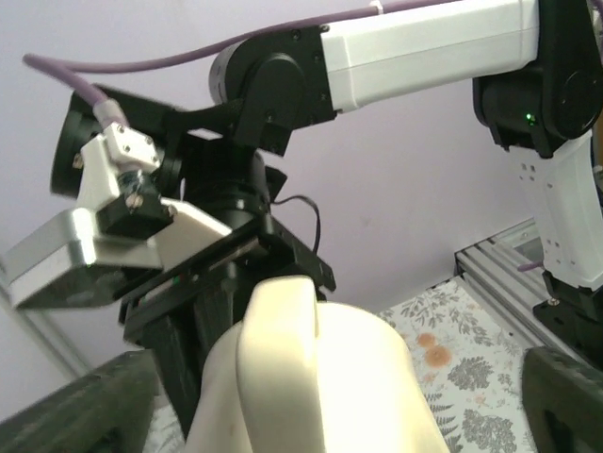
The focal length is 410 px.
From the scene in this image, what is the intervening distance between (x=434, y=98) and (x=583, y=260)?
38.4 cm

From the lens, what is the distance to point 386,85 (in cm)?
27.8

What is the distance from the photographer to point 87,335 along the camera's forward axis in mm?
732

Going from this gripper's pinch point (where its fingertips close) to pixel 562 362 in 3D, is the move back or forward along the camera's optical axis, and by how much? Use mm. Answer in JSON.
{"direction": "back", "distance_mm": 18}

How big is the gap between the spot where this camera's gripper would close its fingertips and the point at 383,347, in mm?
49

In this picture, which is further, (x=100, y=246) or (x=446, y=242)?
(x=446, y=242)

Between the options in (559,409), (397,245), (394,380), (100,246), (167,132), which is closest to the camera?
(559,409)

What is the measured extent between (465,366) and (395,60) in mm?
475

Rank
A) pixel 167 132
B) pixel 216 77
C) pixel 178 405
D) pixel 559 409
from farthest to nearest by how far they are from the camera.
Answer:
pixel 216 77 → pixel 167 132 → pixel 178 405 → pixel 559 409

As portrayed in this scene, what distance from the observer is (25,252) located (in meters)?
0.16

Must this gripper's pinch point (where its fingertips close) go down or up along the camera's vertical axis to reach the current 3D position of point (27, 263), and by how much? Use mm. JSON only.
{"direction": "up", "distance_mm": 21}

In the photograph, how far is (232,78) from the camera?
0.25 metres

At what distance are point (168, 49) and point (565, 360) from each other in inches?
24.97

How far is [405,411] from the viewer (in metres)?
0.12

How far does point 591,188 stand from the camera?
375mm

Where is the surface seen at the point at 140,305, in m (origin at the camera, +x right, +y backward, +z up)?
(-0.079, -0.208, -0.039)

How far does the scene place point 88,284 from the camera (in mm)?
162

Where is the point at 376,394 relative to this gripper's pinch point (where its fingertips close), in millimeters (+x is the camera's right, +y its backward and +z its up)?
(14, -25, -16)

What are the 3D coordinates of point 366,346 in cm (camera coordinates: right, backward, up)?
(2.2, -13.4, -4.0)

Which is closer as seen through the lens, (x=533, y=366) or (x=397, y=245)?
(x=533, y=366)

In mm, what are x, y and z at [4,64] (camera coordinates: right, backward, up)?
(-396, -566, 216)

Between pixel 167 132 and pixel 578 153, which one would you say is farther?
pixel 578 153

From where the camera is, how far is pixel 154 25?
0.58m

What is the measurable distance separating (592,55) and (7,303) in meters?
0.81

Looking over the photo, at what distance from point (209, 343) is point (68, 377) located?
0.67 meters

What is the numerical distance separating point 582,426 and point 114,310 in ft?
2.50

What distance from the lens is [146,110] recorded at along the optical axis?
24.2 centimetres
